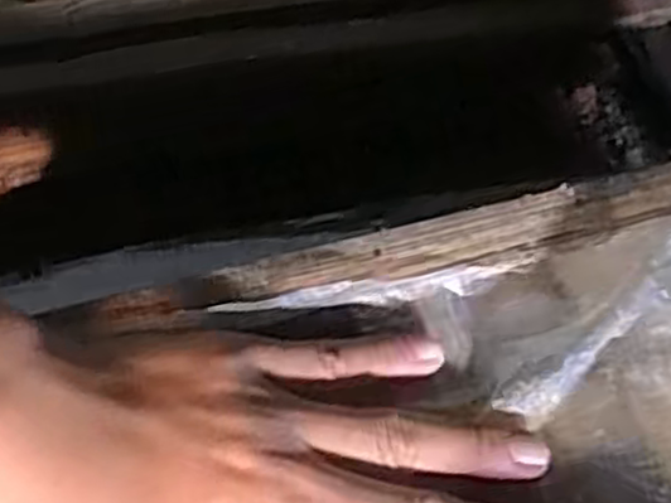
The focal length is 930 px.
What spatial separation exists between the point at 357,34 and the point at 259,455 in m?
0.308

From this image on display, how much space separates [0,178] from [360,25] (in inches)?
8.54

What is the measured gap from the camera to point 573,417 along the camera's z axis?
0.325 m

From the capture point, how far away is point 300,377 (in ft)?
0.982

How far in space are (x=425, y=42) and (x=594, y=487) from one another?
0.997 feet

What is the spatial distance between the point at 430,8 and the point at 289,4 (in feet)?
0.275

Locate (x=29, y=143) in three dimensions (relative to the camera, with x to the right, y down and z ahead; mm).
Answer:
(-162, -57, 476)

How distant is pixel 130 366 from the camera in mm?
275

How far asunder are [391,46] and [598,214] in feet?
0.698

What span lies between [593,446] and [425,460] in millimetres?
59

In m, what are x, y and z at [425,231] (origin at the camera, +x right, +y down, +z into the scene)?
(0.031, -0.008, 0.343)

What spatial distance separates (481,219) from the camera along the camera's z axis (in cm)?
35.0

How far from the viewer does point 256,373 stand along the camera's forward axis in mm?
289

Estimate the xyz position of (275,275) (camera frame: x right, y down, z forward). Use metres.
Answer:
(-0.021, 0.008, 0.322)

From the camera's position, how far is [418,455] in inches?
11.68

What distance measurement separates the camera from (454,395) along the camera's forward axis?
323mm

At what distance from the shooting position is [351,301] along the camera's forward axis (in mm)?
326

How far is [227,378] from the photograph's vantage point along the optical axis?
11.14 inches
